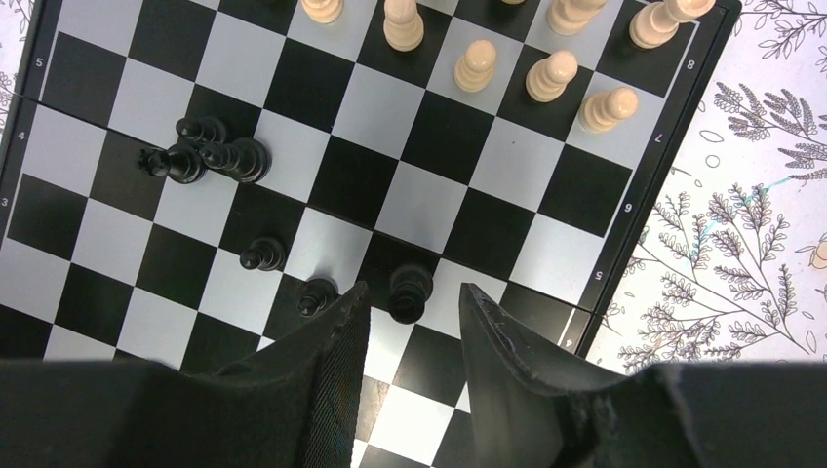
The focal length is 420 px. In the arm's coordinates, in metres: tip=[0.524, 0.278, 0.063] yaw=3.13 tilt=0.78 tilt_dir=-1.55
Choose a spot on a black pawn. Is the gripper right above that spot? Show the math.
Black pawn: pixel (412, 280)
Going straight down, the gripper lands at: (418, 276)
Gap right in the image ≈ -0.002 m
Gap up in the image ≈ -0.002 m
Image right, in the arm's axes = (cos(yaw), sin(yaw)) = (cos(3.13), sin(3.13)) = (-1.000, 0.012)
Image up, in the arm's axes = (-sin(yaw), cos(yaw)) = (-0.012, -1.000)
Move = gap right × image right + gap up × image up = -0.002 × (-1.000, 0.012) + (-0.002) × (-0.012, -1.000) = (0.002, 0.002) m
Target = tip + move = (0.524, 0.278) + (0.002, 0.002) = (0.526, 0.280) m
Distance to move = √(0.002² + 0.002²) = 0.003 m
Lined up (within 0.02 m)? 0.003 < 0.02, so yes
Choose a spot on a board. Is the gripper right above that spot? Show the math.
Board: pixel (429, 175)
Going straight down, the gripper lands at: (418, 276)
Gap right in the image ≈ 0.006 m
Gap up in the image ≈ 0.042 m
Image right, in the arm's axes = (cos(yaw), sin(yaw)) = (cos(3.13), sin(3.13)) = (-1.000, 0.012)
Image up, in the arm's axes = (-sin(yaw), cos(yaw)) = (-0.012, -1.000)
Move = gap right × image right + gap up × image up = 0.006 × (-1.000, 0.012) + 0.042 × (-0.012, -1.000) = (-0.007, -0.042) m
Target = tip + move = (0.524, 0.278) + (-0.007, -0.042) = (0.517, 0.236) m
Distance to move = √((-0.007)² + (-0.042)²) = 0.043 m
Lined up (within 0.02 m)? 0.043 ≥ 0.02, so no
